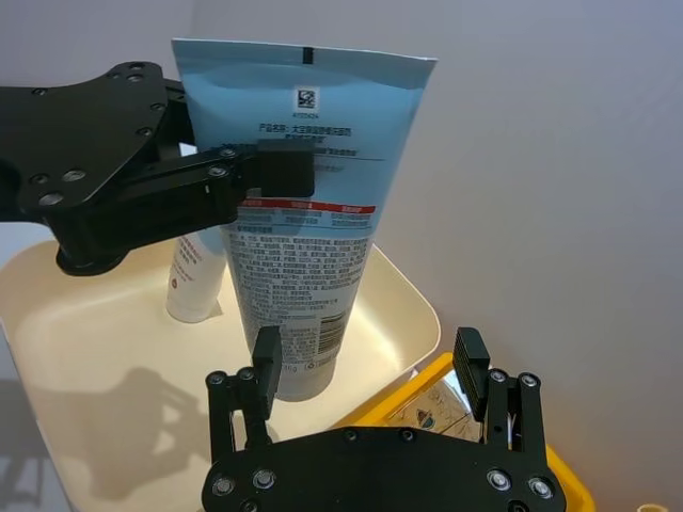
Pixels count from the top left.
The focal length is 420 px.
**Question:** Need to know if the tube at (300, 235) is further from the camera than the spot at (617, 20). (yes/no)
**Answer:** no

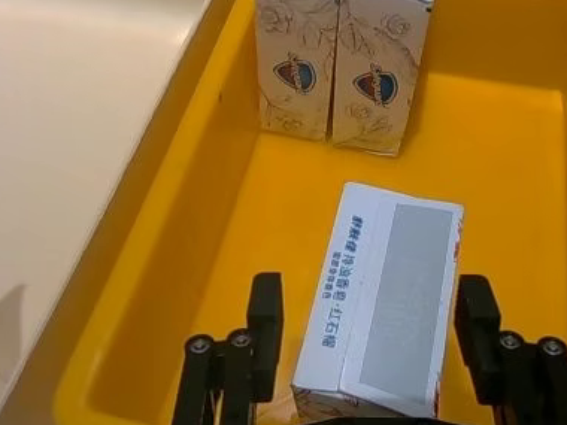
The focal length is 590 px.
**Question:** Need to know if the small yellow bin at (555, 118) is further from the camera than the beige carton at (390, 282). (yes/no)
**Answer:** yes

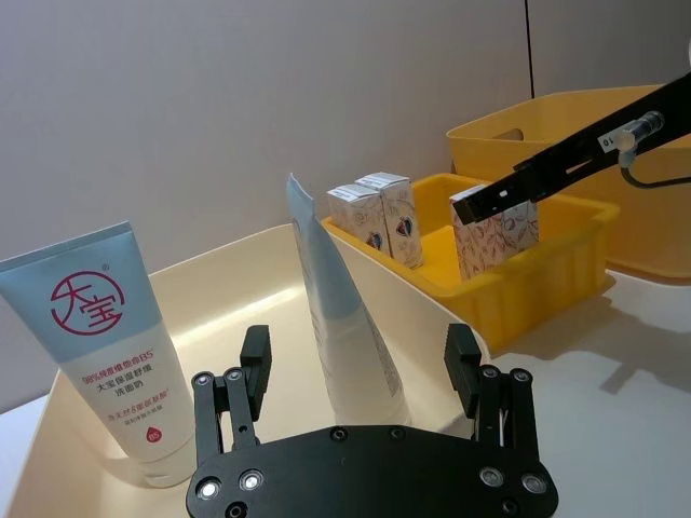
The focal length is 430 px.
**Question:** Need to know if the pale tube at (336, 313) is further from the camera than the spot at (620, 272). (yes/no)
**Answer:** no

